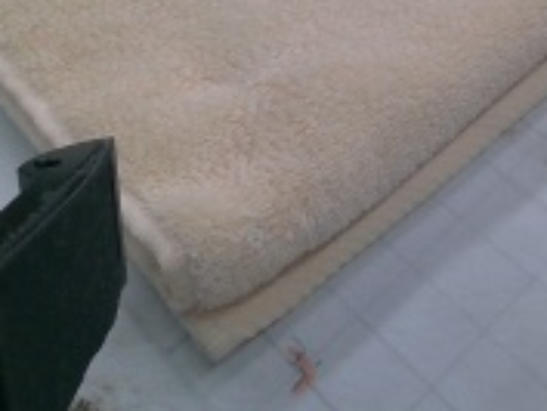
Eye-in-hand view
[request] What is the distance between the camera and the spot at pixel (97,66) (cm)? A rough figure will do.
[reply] 18cm.
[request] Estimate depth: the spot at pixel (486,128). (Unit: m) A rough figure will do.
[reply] 0.19m.
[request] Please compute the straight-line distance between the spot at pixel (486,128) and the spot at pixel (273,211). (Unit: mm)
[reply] 74mm.
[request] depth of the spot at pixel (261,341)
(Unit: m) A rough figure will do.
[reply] 0.16m.
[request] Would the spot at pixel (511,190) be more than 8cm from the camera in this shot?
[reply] Yes.
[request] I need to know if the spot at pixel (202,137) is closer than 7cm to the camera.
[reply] No.
